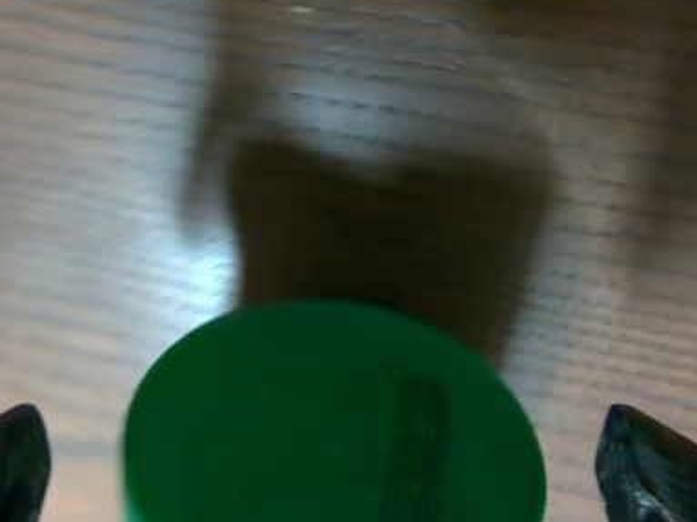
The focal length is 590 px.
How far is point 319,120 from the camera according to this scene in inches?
4.13

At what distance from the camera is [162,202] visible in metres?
0.118

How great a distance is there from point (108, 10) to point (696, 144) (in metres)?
0.102

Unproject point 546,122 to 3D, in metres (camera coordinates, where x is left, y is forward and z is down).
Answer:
(-0.033, 0.100, -0.023)

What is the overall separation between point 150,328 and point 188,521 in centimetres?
6.5

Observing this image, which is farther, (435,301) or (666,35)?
(435,301)

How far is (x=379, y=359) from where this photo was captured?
105mm

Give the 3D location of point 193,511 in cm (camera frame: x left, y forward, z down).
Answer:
(2.1, 8.0, 3.4)

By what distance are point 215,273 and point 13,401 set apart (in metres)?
0.078

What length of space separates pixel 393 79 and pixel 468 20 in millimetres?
15

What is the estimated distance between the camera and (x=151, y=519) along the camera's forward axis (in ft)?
0.259

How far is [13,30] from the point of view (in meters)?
0.103

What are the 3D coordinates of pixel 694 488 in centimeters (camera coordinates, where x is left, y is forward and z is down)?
(-4.0, 7.0, 2.6)

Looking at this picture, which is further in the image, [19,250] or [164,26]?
[19,250]

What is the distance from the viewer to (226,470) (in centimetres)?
8.5

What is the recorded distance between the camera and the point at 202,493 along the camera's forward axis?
0.270ft

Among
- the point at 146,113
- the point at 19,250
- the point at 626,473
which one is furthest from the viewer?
the point at 19,250

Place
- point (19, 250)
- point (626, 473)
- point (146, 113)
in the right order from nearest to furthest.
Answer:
point (626, 473), point (146, 113), point (19, 250)

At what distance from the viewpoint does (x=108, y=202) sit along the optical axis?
0.119m

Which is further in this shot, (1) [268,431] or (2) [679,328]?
(2) [679,328]

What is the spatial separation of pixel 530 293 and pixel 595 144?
0.104ft

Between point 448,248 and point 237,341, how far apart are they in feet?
0.143

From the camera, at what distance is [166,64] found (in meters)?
0.103
